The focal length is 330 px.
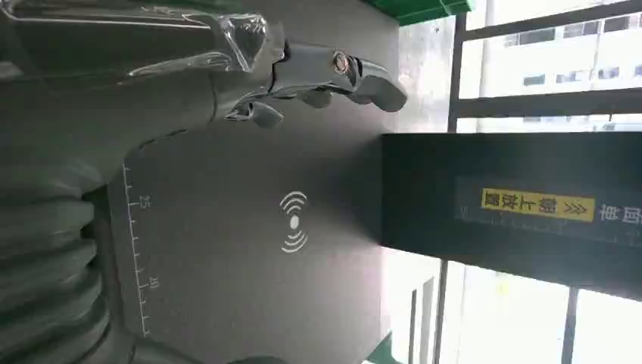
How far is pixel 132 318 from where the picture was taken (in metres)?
0.161

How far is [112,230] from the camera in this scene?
152 mm

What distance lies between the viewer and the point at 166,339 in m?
0.178
